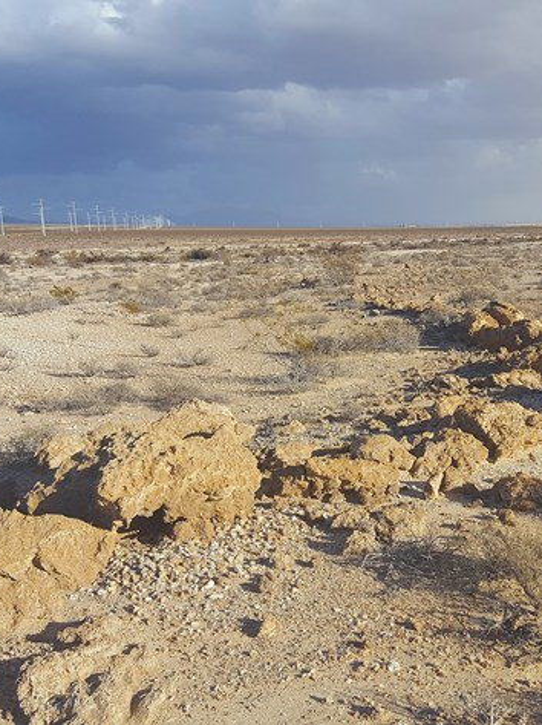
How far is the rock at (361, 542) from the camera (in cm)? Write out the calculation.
Edge pixels: (342, 544), (380, 545)
True span ≈ 32.5 cm
Apparent span = √((380 − 342)² + (545 − 544)²) = 38 px
Focal length ≈ 770 px
Distance from the camera = focal length × true span / apparent span = 770 × 32.5 / 38 = 658.6 cm
